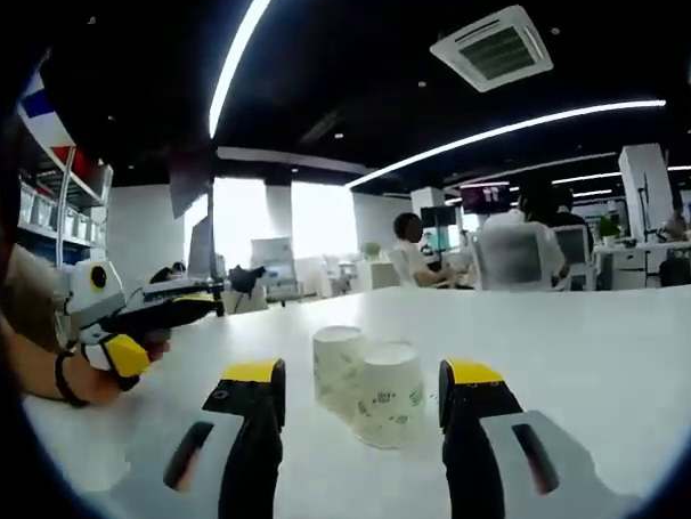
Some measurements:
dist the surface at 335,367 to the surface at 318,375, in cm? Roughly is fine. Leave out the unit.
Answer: 2
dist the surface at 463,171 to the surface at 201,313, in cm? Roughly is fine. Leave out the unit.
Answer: 616
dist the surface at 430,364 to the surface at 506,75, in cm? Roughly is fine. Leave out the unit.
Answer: 260
